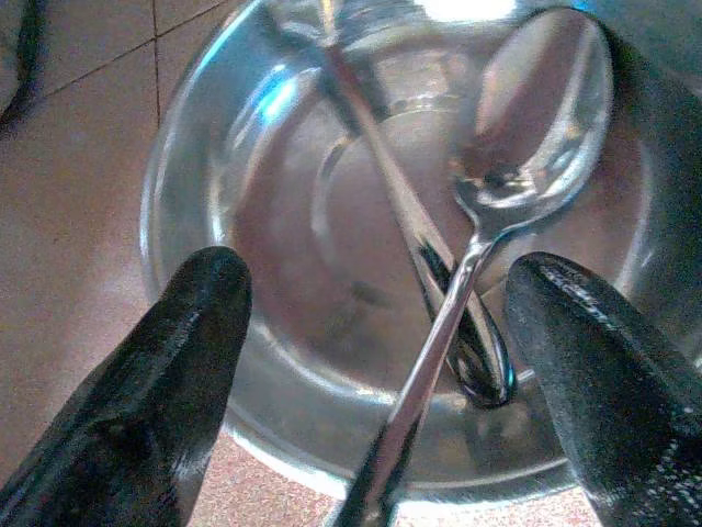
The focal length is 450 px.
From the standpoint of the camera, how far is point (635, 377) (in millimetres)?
63

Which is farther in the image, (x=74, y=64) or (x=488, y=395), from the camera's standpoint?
(x=74, y=64)

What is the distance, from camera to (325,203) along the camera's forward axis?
0.505ft

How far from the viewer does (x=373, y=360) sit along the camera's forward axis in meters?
0.136

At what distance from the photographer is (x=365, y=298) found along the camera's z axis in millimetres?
145

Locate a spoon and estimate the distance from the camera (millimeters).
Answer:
(528, 99), 128 millimeters

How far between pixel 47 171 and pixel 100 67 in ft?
0.209

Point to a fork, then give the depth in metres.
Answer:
(405,200), 0.138 metres

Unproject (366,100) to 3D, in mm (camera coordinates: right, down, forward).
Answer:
(4, -58, 157)

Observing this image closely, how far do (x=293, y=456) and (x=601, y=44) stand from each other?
13.4 centimetres

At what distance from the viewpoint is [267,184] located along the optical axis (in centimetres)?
15.8

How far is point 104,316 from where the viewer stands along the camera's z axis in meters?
0.188

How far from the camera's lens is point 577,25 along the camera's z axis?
122 mm

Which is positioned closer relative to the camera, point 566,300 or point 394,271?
point 566,300

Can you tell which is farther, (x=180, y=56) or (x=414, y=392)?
(x=180, y=56)

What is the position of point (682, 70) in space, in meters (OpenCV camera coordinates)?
(0.084, -0.049, 0.112)

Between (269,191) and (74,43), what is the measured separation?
0.190 m

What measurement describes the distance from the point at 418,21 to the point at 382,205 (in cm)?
6.4

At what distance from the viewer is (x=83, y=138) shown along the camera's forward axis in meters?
0.227
